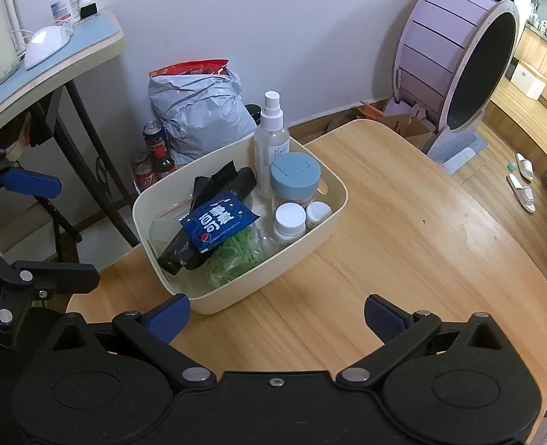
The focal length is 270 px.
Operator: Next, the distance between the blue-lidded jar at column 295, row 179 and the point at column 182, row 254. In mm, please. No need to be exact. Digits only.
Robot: 127
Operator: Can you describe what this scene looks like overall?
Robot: A cream bin holding bottles, a jar and some packets sits on a wooden surface near a pale wall. Black gripper parts reach in along the bottom of the view, and a stuffed plastic bag and some dark cans are behind the bin. Part of a small table is at the upper left, and a large round object with a dark front is at the upper right.
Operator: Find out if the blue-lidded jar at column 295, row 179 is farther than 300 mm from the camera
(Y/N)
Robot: N.
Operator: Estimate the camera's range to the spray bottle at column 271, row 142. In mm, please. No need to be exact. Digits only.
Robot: 269
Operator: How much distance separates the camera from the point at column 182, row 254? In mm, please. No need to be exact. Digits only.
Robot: 244
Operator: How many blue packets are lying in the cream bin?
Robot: Just one
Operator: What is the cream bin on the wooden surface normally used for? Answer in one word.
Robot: Storage
